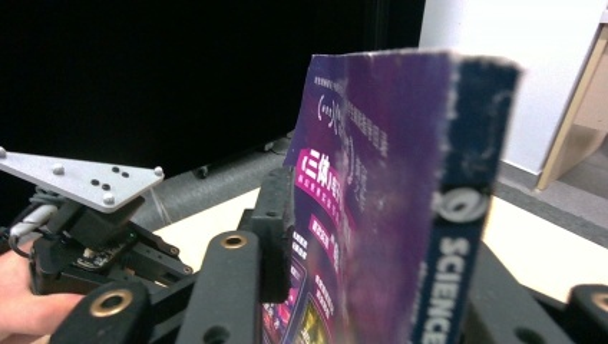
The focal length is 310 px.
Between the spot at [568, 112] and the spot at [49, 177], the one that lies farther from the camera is the spot at [568, 112].
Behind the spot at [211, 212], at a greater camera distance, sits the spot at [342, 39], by 1.038 m.
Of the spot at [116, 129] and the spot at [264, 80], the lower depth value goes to the spot at [116, 129].
